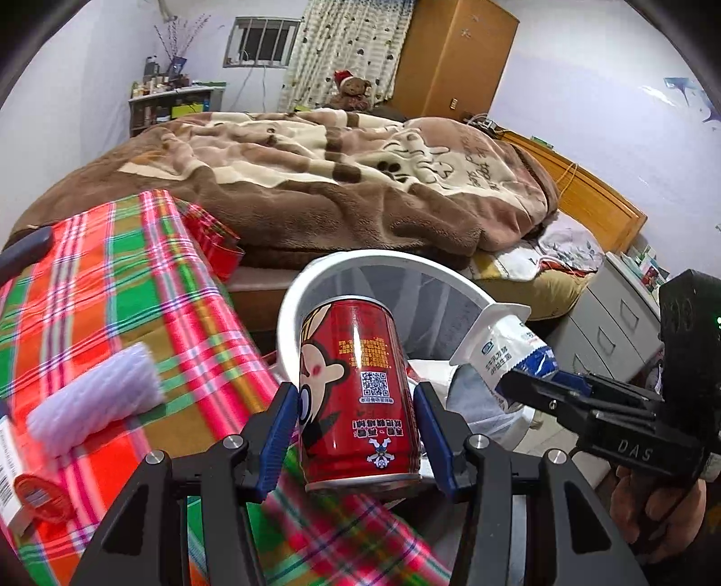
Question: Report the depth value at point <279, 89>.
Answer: around 172.3cm

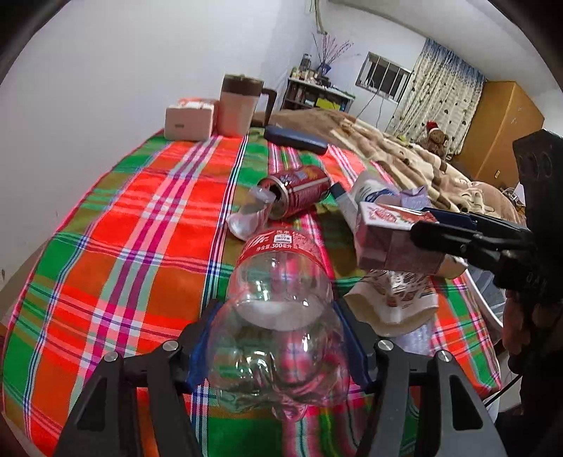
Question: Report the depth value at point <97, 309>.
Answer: around 11.3cm

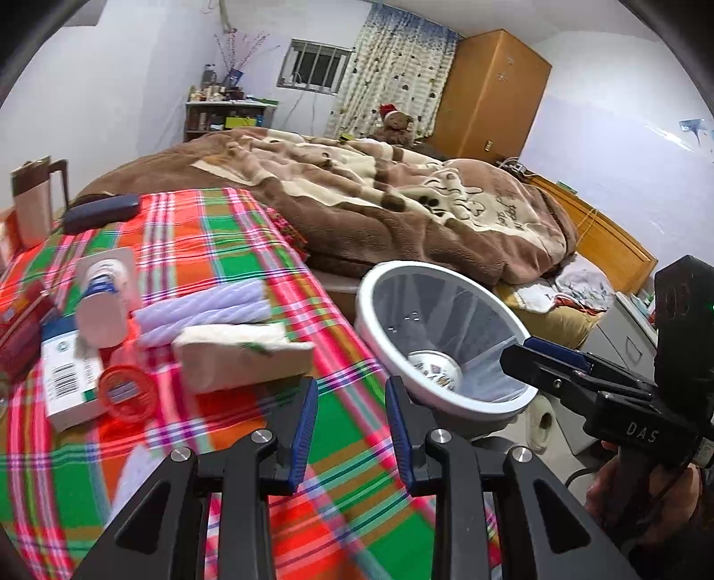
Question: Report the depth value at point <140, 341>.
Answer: around 15.4cm

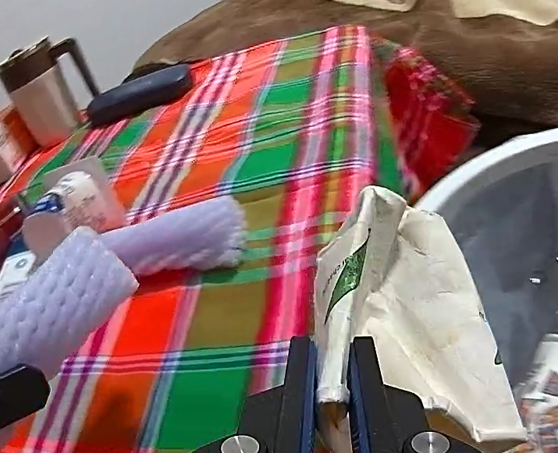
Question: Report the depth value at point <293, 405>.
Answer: around 9.1cm

